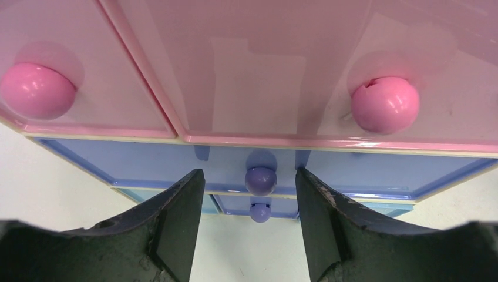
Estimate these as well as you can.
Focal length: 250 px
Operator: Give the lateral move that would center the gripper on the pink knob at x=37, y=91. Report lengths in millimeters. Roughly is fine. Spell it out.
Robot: Left by sixty-six millimetres.
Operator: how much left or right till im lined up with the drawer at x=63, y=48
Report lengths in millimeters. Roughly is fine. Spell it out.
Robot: Left by fifty-three millimetres.
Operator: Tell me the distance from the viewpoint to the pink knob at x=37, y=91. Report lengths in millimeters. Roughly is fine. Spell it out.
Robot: Seventy-nine millimetres.
